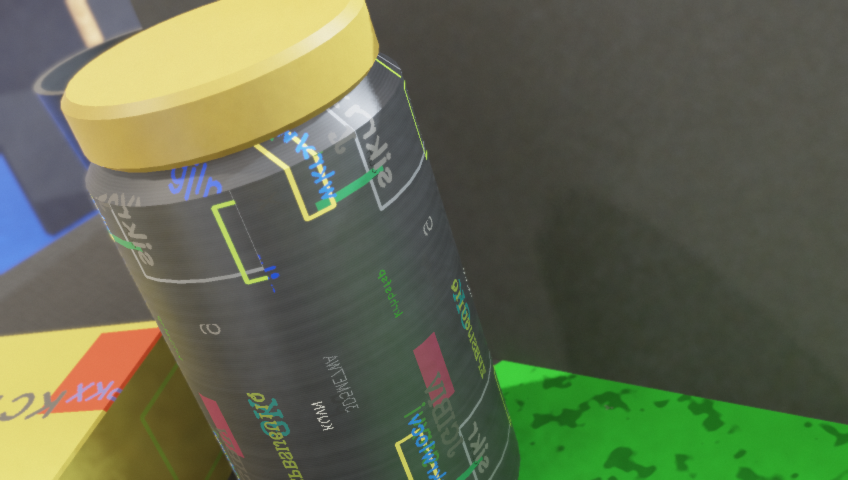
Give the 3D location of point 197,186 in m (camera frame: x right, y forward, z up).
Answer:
(-0.044, 0.186, 0.010)

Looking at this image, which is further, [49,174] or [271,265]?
[49,174]

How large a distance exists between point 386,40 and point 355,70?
0.072 m

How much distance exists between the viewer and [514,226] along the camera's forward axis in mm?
277

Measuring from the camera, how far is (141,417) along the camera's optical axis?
266 millimetres

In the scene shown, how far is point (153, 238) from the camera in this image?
19.4 cm

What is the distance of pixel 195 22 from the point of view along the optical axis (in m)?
0.224

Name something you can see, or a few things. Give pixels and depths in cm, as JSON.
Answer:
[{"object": "jar", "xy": [293, 243], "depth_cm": 19.2}]

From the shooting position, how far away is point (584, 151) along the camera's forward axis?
24.8 centimetres

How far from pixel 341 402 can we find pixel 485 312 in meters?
0.102

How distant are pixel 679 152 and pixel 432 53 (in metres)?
0.071

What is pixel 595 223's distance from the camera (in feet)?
0.851

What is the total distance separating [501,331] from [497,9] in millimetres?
112

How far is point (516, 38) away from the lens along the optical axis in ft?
0.786

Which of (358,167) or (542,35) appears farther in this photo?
(542,35)

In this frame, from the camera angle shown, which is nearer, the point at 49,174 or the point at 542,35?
the point at 542,35

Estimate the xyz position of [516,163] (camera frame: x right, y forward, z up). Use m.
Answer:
(0.026, 0.263, 0.021)

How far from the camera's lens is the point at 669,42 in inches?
8.54
